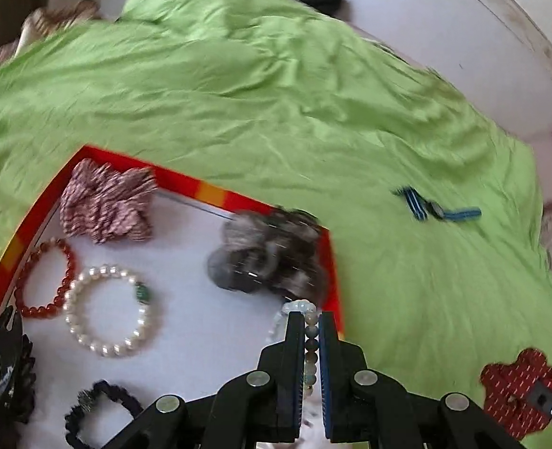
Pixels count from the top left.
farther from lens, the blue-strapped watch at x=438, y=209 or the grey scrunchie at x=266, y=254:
The blue-strapped watch.
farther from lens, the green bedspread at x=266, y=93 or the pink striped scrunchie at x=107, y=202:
The green bedspread.
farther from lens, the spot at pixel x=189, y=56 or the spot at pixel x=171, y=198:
The spot at pixel x=189, y=56.
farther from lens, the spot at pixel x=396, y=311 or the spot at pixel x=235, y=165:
The spot at pixel x=235, y=165.
